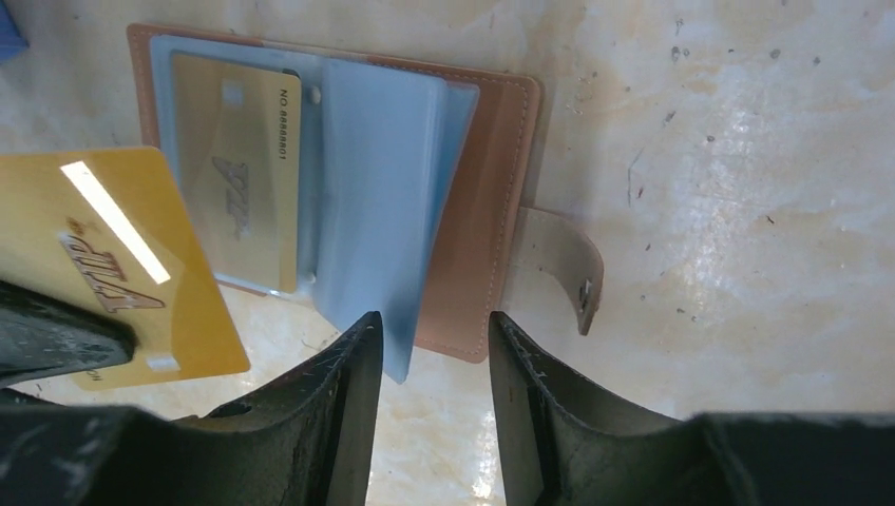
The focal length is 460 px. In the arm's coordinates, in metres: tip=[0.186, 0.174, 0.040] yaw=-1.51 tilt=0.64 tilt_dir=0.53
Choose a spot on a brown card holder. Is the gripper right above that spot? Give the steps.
Brown card holder: at (482, 218)
Going straight down, the gripper lands at: (461, 288)
Error right in the image ≈ 0.008 m
Error up in the image ≈ 0.028 m
Image right, in the arm's axes = (cos(yaw), sin(yaw)) = (cos(-1.51), sin(-1.51)) = (0.061, -0.998)
Image up, in the arm's axes = (-sin(yaw), cos(yaw)) = (0.998, 0.061)
Move = error right × image right + error up × image up = 0.008 × (0.061, -0.998) + 0.028 × (0.998, 0.061) = (0.028, -0.006) m
New position = tip + move = (0.186, 0.174) + (0.028, -0.006) = (0.214, 0.168) m
Length of the move = √(0.028² + (-0.006)²) = 0.029 m
Lined up (within 0.02 m)? 0.029 ≥ 0.02, so no
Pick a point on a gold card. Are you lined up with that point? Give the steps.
Gold card: at (100, 248)
Going straight down, the gripper lands at: (461, 288)
Error right in the image ≈ -0.074 m
Error up in the image ≈ 0.030 m
Image right, in the arm's axes = (cos(yaw), sin(yaw)) = (cos(-1.51), sin(-1.51)) = (0.061, -0.998)
Image up, in the arm's axes = (-sin(yaw), cos(yaw)) = (0.998, 0.061)
Move = error right × image right + error up × image up = -0.074 × (0.061, -0.998) + 0.030 × (0.998, 0.061) = (0.025, 0.076) m
New position = tip + move = (0.186, 0.174) + (0.025, 0.076) = (0.211, 0.250) m
Length of the move = √(0.025² + 0.076²) = 0.080 m
Lined up (within 0.02 m)? 0.080 ≥ 0.02, so no
